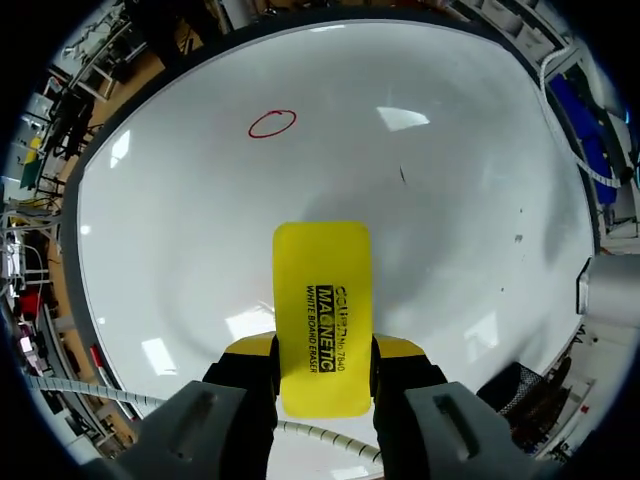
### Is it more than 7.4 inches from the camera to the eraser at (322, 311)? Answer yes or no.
No.

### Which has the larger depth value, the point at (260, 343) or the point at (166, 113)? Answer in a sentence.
Of the point at (260, 343) and the point at (166, 113), the one sitting further away is the point at (166, 113).

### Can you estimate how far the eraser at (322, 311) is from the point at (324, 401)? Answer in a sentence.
The distance of the point at (324, 401) from the eraser at (322, 311) is about 1.9 inches.

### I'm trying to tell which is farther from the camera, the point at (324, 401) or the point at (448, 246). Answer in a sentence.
Between the point at (324, 401) and the point at (448, 246), the object deeper in the scene is the point at (448, 246).

